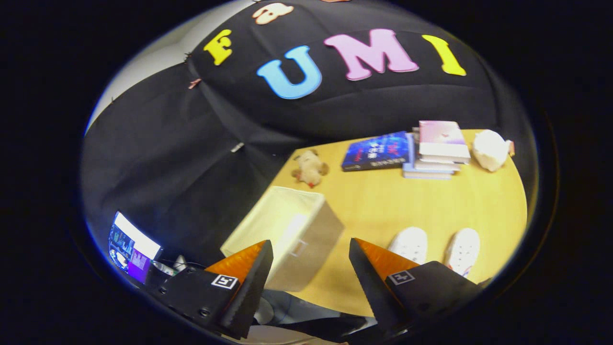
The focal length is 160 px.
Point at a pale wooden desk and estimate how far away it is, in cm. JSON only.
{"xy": [383, 201], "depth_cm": 42.6}
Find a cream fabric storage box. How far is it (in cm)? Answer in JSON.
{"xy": [287, 235], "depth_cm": 49.4}
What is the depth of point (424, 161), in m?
0.377
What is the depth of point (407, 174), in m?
0.438
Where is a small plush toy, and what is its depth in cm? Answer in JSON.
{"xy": [311, 168], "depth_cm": 65.0}
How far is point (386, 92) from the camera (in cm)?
56.0
